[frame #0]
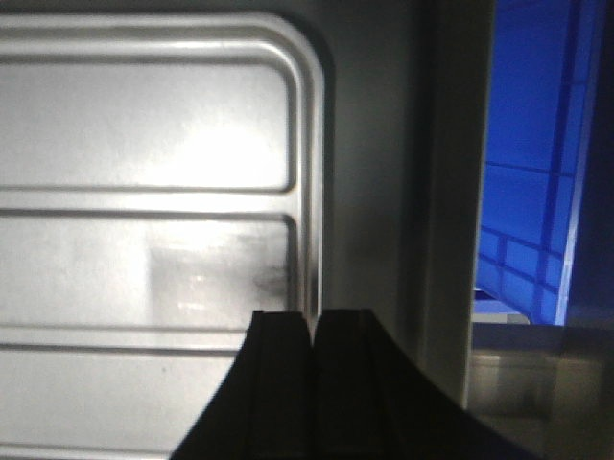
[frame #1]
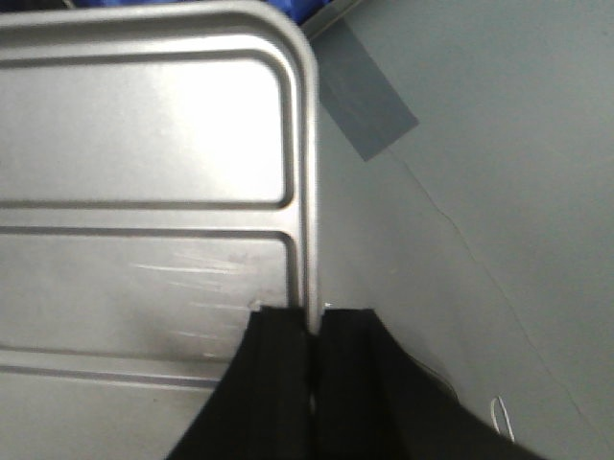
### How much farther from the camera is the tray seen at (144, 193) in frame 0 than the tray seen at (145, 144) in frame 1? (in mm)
21 mm

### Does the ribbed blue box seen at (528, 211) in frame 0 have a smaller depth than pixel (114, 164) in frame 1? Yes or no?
no

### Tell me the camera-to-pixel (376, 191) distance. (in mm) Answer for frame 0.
148 mm

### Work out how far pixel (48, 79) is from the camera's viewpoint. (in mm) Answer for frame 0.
137 mm

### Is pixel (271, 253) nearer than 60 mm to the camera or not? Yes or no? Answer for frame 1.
no

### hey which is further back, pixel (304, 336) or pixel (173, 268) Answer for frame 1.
pixel (173, 268)

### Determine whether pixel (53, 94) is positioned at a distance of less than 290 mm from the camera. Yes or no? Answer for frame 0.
yes

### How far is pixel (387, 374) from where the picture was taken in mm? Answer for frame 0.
87 mm

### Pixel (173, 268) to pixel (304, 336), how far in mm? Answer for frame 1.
51 mm

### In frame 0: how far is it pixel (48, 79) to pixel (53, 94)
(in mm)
4 mm

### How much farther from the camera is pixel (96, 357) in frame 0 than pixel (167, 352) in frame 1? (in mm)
25 mm

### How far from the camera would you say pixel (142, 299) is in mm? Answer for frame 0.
155 mm

